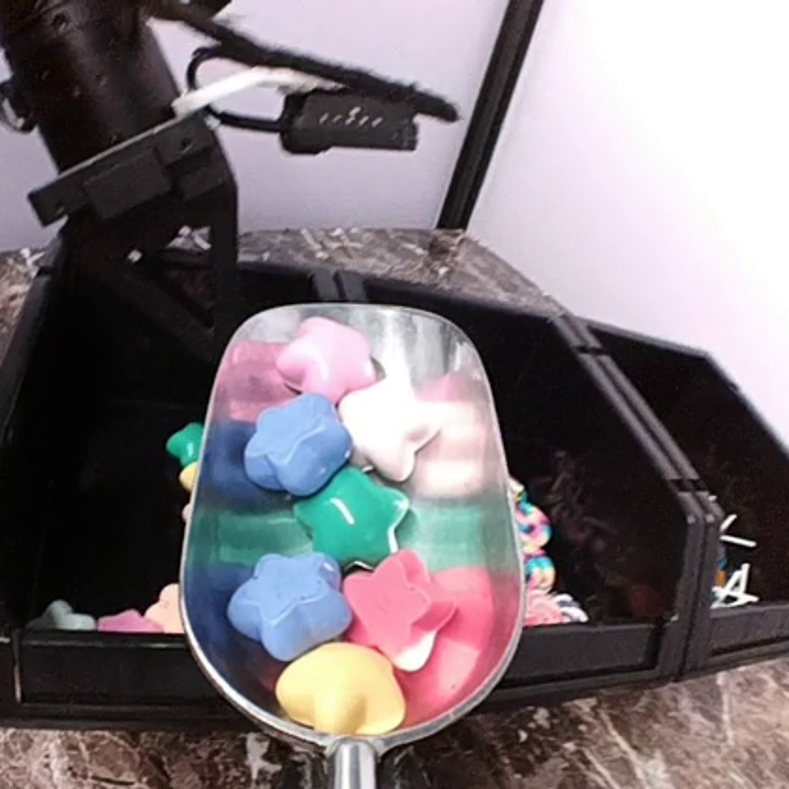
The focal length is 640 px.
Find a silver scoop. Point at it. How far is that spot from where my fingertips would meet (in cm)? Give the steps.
Where the fingertips would meet: pixel (348, 778), depth: about 9.4 cm
Silver scoop: pixel (459, 525), depth: about 12.8 cm
Ahead = object depth - fingertip depth = 12.8 - 9.4 = 3.4 cm
Right of the fingertips: about 2.2 cm
Down from the fingertips: about -3.7 cm
Distance = sqrt(ahead^2 + right^2 + down^2) = sqrt(3.4^2 + 2.2^2 + (-3.7)^2) = 5.5 cm
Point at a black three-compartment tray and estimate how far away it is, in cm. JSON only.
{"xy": [634, 440], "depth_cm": 24.4}
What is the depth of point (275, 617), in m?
0.111
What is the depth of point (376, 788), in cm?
7.9
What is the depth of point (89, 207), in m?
0.192
